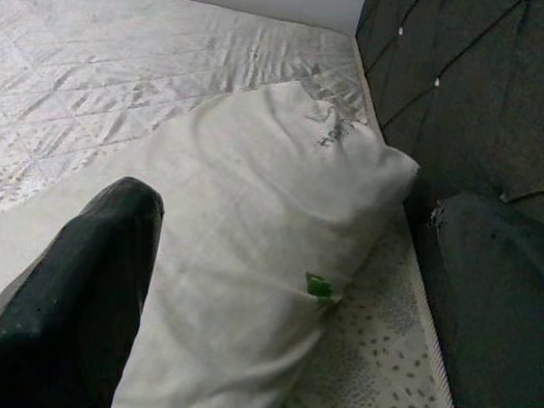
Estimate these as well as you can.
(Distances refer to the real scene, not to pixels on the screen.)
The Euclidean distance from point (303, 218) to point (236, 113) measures 7.9 in.
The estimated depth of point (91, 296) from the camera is 2.5 in.
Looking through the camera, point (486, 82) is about 20.4 in away.
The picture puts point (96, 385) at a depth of 2.8 in.
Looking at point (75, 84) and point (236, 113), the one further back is point (75, 84).
